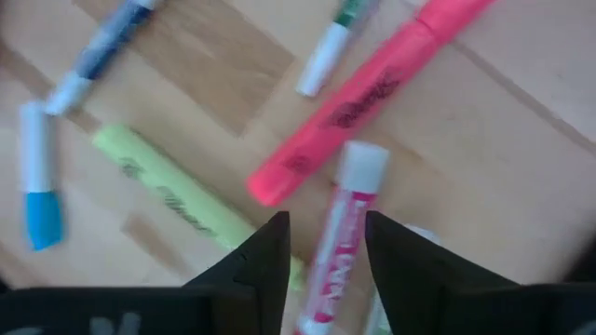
If a robot asked for the rightmost of the pink highlighter at (362, 93) and the lime highlighter at (172, 197) picked the pink highlighter at (362, 93), did it make a mistake? -> No.
To guard the pink highlighter at (362, 93) against a sideways collision with the lime highlighter at (172, 197), on which side of the pink highlighter at (362, 93) should a bumper go, left or right? -> Left.
